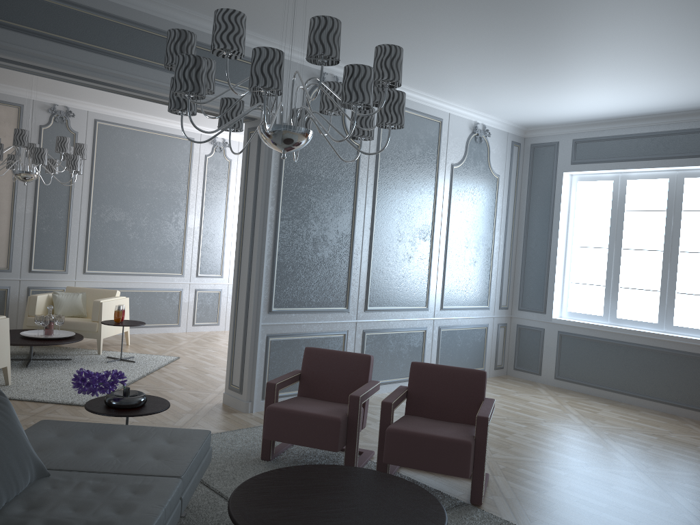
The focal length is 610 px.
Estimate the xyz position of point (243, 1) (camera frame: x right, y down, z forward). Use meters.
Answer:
(-0.66, -1.54, 3.73)

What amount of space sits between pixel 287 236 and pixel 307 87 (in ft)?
7.19

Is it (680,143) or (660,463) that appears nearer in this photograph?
(660,463)

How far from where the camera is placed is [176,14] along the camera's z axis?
13.0 feet

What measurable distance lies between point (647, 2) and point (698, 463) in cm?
300

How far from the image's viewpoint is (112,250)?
739 cm

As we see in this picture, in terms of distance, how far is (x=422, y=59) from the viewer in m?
4.57

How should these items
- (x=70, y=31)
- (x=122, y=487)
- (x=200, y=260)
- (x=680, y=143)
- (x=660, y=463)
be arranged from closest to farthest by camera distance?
(x=122, y=487) → (x=70, y=31) → (x=660, y=463) → (x=680, y=143) → (x=200, y=260)

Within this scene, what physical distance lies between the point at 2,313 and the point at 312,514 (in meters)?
5.64

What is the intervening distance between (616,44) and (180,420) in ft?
12.7

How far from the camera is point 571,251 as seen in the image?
21.2 feet

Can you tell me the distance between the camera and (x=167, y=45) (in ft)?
7.65

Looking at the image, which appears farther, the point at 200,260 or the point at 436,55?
the point at 200,260

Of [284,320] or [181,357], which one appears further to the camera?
[181,357]

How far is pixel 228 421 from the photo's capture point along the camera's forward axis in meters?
4.26

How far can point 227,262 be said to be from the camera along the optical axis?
847 cm

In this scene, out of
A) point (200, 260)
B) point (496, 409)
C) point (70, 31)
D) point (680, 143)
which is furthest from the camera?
point (200, 260)

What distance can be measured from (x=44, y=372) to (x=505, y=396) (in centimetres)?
414

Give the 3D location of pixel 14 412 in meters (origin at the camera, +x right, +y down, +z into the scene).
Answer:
(-1.17, 0.56, 2.12)

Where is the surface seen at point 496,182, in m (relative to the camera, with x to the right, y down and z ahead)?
(1.56, -0.74, 6.46)

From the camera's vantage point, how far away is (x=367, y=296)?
17.2 ft

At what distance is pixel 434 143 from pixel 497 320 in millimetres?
2130

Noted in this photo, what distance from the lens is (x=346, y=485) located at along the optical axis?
266 cm
